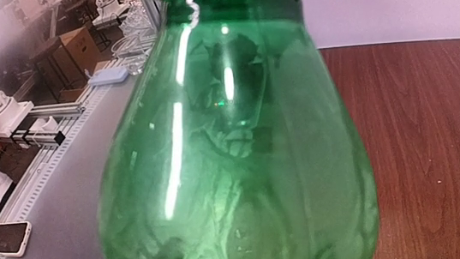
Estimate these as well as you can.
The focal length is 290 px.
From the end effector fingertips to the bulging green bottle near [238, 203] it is 0.058 metres.
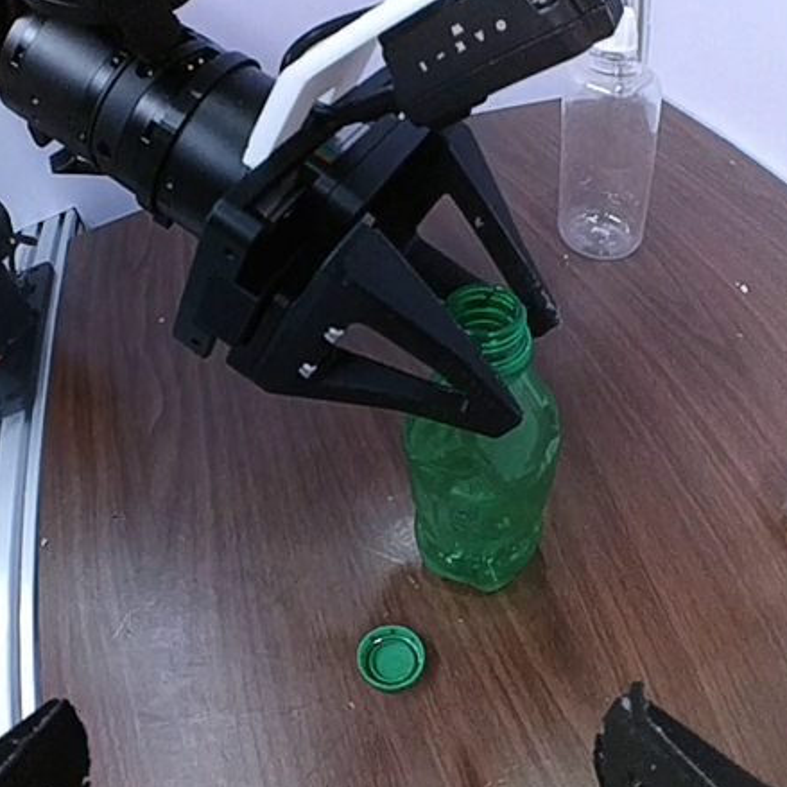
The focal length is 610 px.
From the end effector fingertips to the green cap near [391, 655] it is 0.188 metres.
